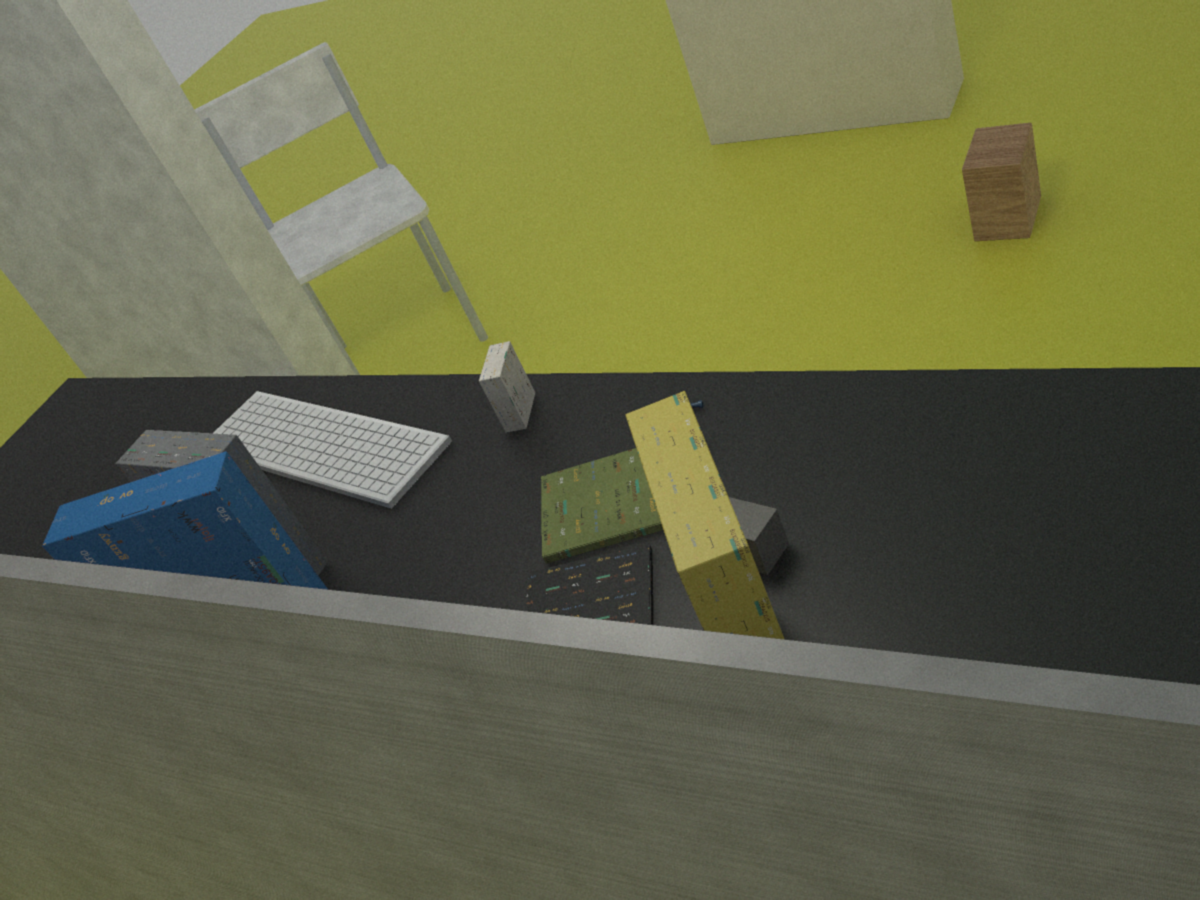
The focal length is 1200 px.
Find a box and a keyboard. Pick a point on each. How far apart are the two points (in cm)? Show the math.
Box: pixel (507, 386), depth ≈ 154.5 cm
Keyboard: pixel (334, 447), depth ≈ 167.6 cm
Difference across the image ≈ 26.4 cm
Depth difference = 167.6 − 154.5 = 13.1 cm
Distance = √(difference across the image² + depth difference²) = √(26.4² + 13.1²) = 29.5 cm
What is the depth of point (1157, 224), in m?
2.883
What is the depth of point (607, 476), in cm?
143.6
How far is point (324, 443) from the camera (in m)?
1.692
